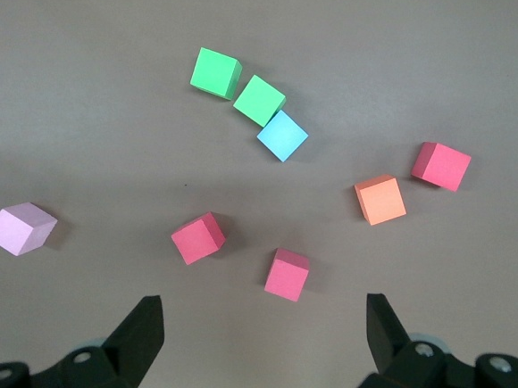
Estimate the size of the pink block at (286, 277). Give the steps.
Actual size ≈ 7.6 cm
Opposite edges: (280, 295), (295, 253)
Size in the image = √((295 - 280)² + (295 - 253)²) = 45 px
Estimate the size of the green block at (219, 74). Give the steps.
Actual size ≈ 7.1 cm
Opposite edges: (194, 66), (238, 80)
Size in the image = √((238 - 194)² + (80 - 66)²) = 46 px
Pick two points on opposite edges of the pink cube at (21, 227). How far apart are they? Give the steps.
Actual size ≈ 8.3 cm
Opposite edges: (7, 249), (35, 206)
Size in the image = √((35 - 7)² + (249 - 206)²) = 51 px
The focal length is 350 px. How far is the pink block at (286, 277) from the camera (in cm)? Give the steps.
Distance from the camera = focal length · actual size / size in the image = 350 · 7.6 / 45 = 59.1 cm
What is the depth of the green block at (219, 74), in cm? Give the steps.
Distance from the camera = focal length · actual size / size in the image = 350 · 7.1 / 46 = 54.0 cm
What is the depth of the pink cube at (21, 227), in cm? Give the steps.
Distance from the camera = focal length · actual size / size in the image = 350 · 8.3 / 51 = 57.0 cm
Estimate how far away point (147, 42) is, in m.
0.59
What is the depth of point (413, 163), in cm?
60.6
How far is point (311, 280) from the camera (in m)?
0.63
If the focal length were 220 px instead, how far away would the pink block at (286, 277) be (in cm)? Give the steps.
Distance from the camera = focal length · actual size / size in the image = 220 · 7.6 / 45 = 37.2 cm
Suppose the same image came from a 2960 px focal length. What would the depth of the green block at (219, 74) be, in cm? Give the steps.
Distance from the camera = focal length · actual size / size in the image = 2960 · 7.1 / 46 = 456.9 cm
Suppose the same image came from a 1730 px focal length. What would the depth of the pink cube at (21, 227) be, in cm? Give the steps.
Distance from the camera = focal length · actual size / size in the image = 1730 · 8.3 / 51 = 281.5 cm
